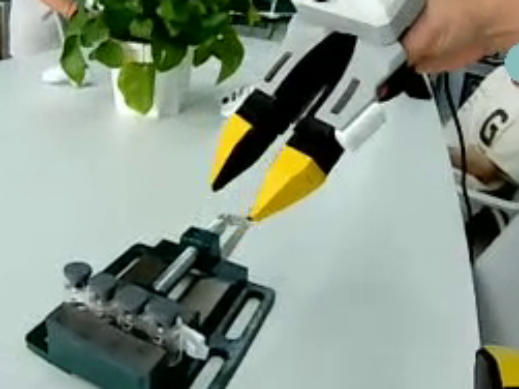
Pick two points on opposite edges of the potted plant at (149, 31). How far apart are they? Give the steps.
Real size ≈ 28.8 cm
Edges: (67, 31), (237, 33)
Size in the image = √((237 - 67)² + (33 - 31)²) = 170 px
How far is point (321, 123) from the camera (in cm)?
24.5
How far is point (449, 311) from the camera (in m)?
0.33
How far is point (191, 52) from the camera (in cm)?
73.5
